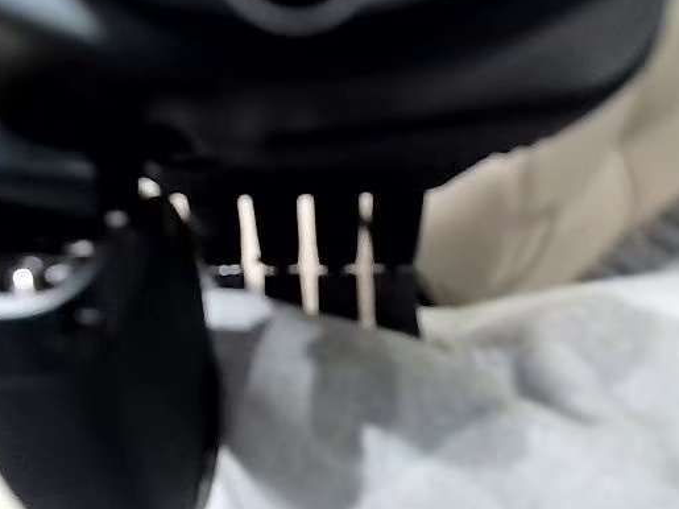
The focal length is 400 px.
If I'm looking through this camera, how far away is pixel (385,71) in metres? Digits only.

0.05

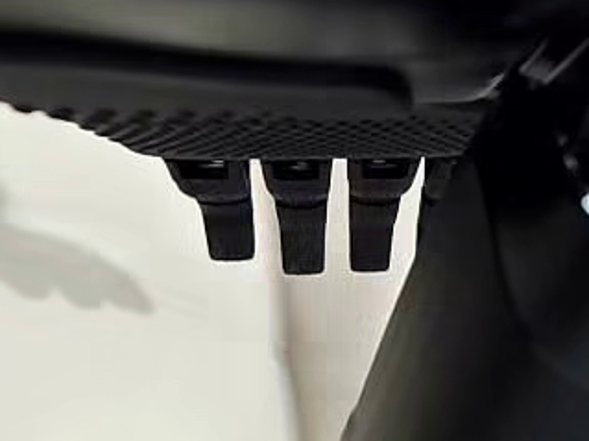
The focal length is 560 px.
If I'm looking through this camera, how far away is pixel (479,364) in metres? Digits only.

0.08

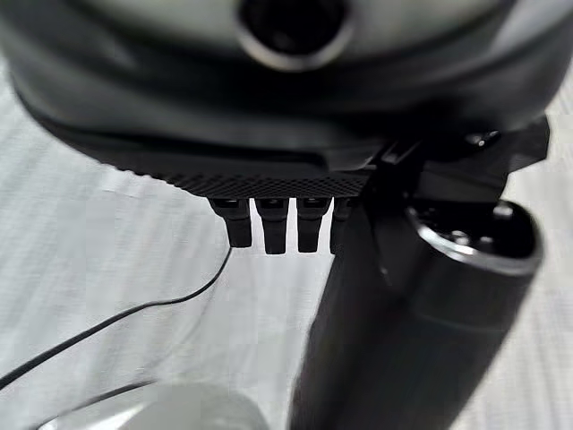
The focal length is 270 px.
If I'm looking through this camera, how far away is pixel (406,279) in metres? Digits only.

0.07

